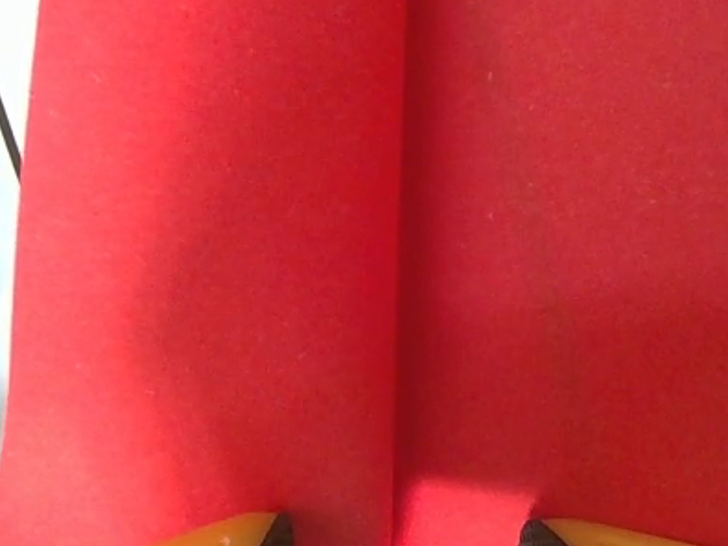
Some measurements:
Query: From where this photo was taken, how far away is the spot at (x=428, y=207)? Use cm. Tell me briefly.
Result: Roughly 8.3 cm.
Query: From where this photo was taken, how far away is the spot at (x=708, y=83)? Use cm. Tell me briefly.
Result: Roughly 6.2 cm.
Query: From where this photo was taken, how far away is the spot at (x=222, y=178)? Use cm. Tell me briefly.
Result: Roughly 8.0 cm.
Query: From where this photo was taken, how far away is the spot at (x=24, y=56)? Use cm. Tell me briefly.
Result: Roughly 12.7 cm.
